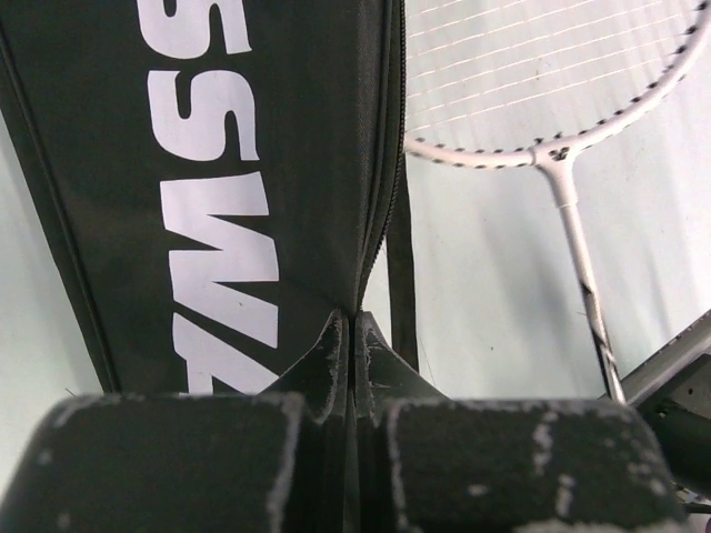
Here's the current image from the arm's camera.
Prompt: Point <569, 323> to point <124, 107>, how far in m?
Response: 0.339

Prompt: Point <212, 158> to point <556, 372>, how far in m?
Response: 0.300

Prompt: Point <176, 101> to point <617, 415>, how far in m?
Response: 0.230

